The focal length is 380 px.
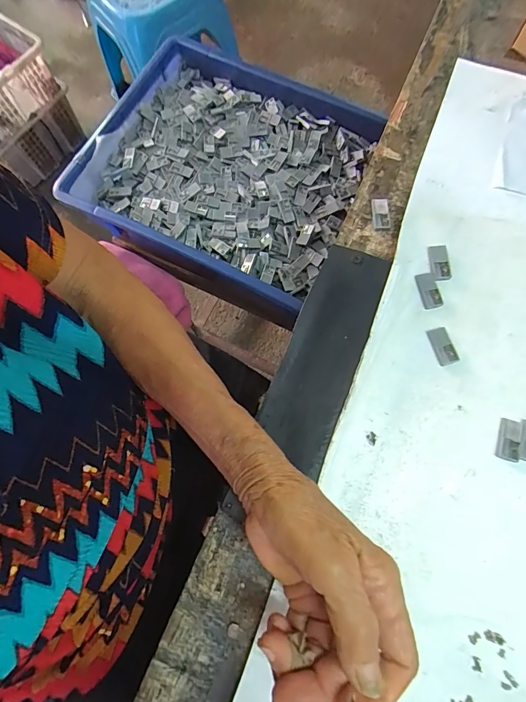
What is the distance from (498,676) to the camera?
0.229 metres

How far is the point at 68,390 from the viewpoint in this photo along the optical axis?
0.224 metres

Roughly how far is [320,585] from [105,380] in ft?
0.567

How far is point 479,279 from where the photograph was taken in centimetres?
29.3

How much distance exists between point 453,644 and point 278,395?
186 mm

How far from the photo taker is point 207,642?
0.787 feet

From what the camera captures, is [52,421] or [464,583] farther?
[464,583]

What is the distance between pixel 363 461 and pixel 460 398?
0.084 metres

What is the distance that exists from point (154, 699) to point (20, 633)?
0.093 metres

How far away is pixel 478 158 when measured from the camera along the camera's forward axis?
31.7 centimetres

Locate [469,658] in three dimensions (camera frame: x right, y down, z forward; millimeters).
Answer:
(126, 187, 231)

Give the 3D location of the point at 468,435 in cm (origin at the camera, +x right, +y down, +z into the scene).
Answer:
(14.4, 5.9, 26.6)

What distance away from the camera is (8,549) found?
19.7 centimetres

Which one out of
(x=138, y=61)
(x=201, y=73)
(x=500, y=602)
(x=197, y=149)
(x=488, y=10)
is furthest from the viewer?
(x=138, y=61)

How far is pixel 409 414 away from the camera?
0.271m

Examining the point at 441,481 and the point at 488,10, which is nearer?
the point at 441,481

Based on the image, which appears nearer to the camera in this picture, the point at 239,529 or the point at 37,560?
the point at 37,560

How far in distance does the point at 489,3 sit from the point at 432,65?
0.270ft

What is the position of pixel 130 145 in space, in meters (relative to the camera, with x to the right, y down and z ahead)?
(-0.176, -0.273, 0.505)

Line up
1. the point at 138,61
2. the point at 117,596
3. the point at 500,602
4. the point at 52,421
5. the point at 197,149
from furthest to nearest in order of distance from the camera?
the point at 138,61 > the point at 197,149 > the point at 117,596 > the point at 500,602 > the point at 52,421

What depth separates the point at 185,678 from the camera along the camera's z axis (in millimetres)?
235

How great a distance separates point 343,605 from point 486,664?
141 millimetres

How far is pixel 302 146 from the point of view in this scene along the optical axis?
19.07 inches
